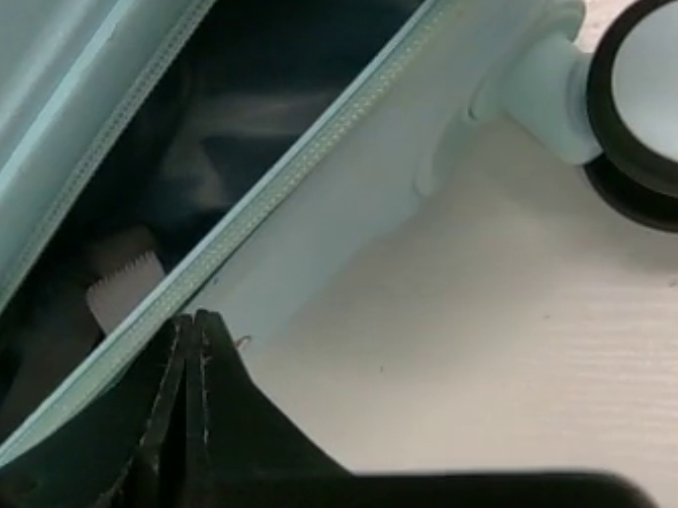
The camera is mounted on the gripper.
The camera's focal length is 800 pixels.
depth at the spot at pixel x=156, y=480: 7.4 centimetres.
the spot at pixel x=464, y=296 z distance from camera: 25.6 centimetres.
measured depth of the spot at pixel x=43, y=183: 16.5 centimetres.
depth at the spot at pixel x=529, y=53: 22.8 centimetres.
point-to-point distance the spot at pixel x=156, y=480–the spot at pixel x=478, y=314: 19.0 centimetres.
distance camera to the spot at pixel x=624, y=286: 24.1 centimetres.
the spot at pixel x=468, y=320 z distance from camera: 25.5 centimetres.
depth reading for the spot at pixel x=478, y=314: 25.4 centimetres.
